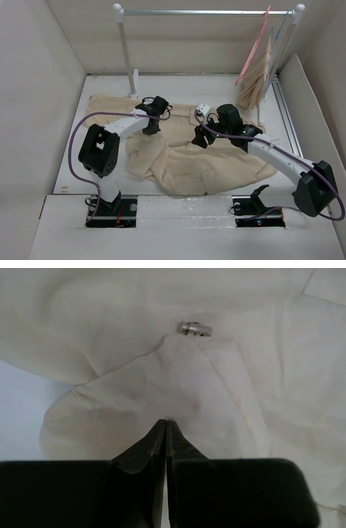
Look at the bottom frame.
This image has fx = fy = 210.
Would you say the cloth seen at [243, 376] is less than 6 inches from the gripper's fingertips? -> yes
